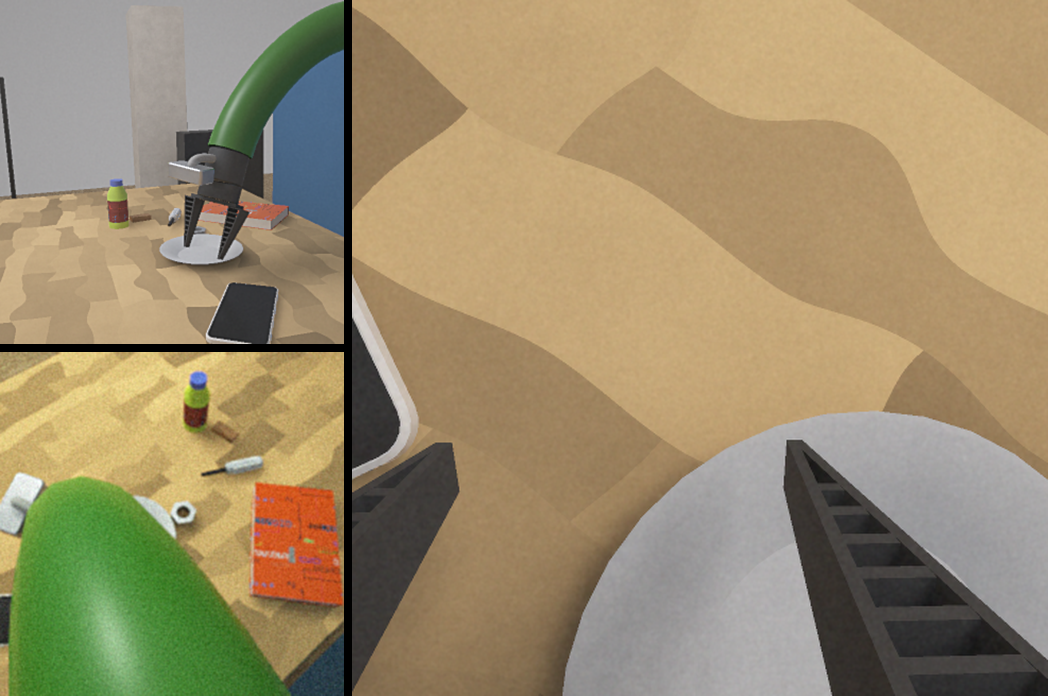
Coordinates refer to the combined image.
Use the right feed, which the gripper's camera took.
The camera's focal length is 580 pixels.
Ignoring left-right and up-down, how far ahead of the fingers along the approach axis is the plate at column 742, row 594? (in centimetres) Leave out the unit.

2.1

Up or down in the image to point at the plate at column 742, row 594?

down

How far do I need to slide sideways to line up with the plate at column 742, row 594? (in centimetres)

2.7 right

